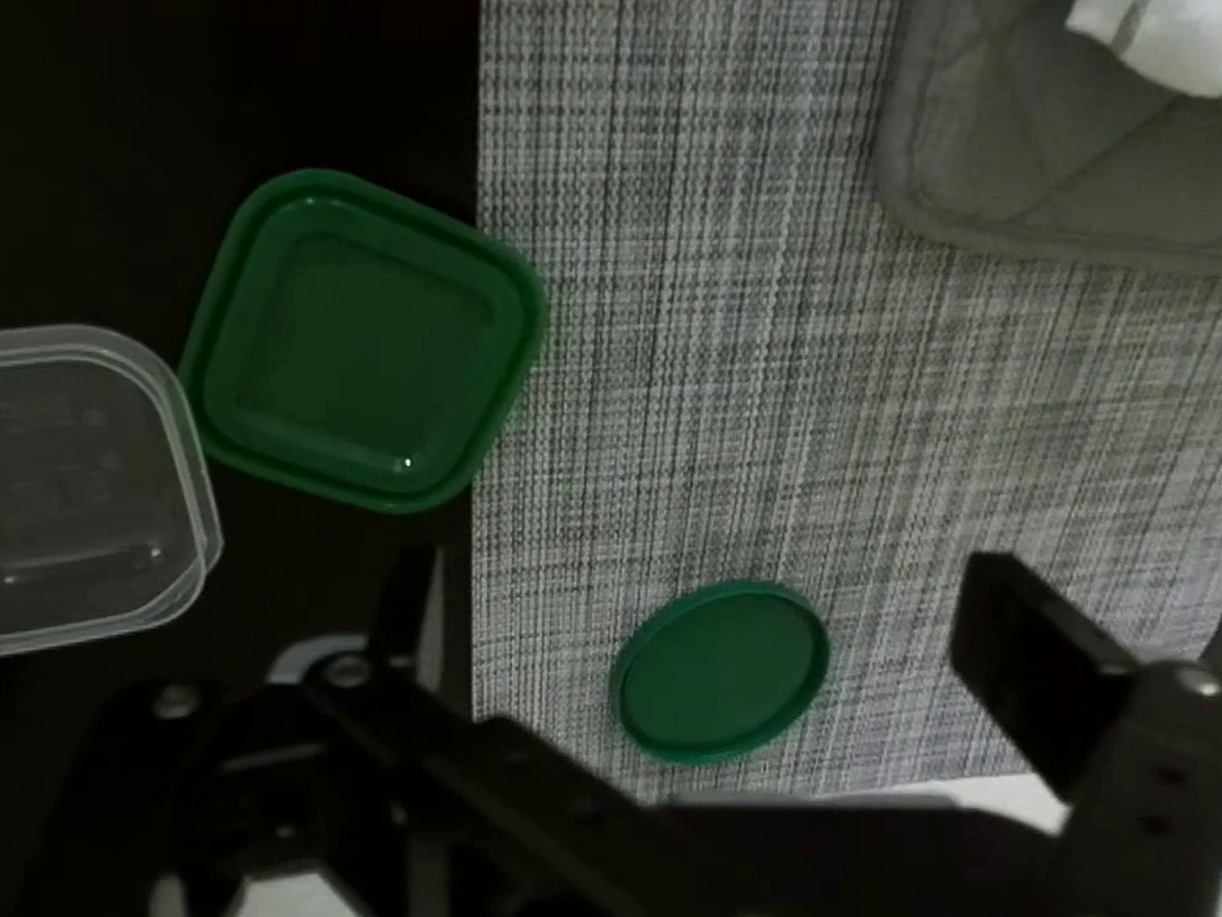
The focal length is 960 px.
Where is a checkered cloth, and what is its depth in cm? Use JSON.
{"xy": [840, 401], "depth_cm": 32.0}
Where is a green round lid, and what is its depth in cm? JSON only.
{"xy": [718, 672], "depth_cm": 37.0}
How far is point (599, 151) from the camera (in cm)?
26.0
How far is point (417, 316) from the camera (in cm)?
26.8
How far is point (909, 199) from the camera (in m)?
0.278
